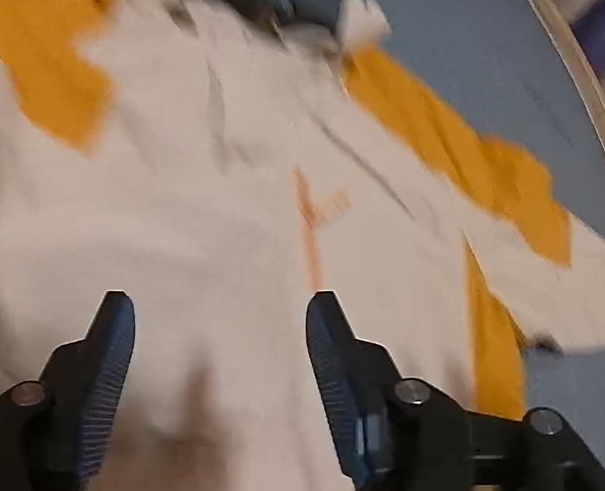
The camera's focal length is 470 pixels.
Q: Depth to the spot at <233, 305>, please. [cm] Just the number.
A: 29
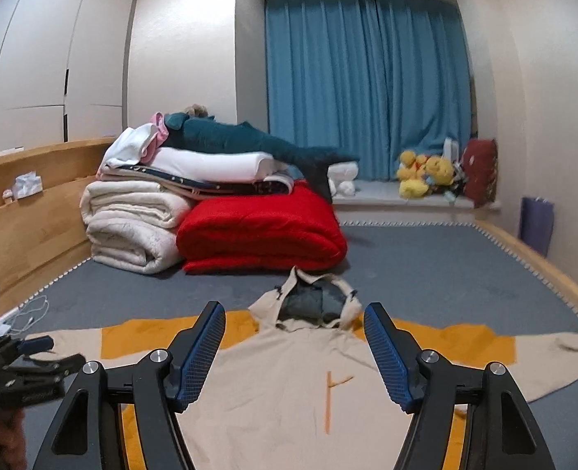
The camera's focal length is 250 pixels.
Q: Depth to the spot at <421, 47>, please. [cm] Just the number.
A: 142
